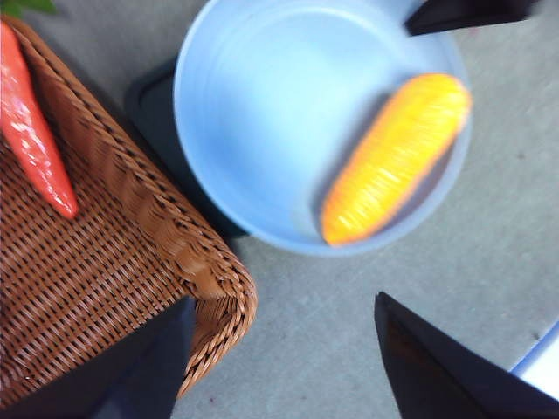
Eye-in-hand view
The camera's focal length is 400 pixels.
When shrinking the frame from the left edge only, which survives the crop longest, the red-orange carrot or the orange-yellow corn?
The orange-yellow corn.
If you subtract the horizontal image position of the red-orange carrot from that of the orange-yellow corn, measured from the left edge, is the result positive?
Yes.
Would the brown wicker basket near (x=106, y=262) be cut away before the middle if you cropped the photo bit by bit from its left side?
Yes.
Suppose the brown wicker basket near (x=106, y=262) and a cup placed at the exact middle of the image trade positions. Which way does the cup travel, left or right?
Left.
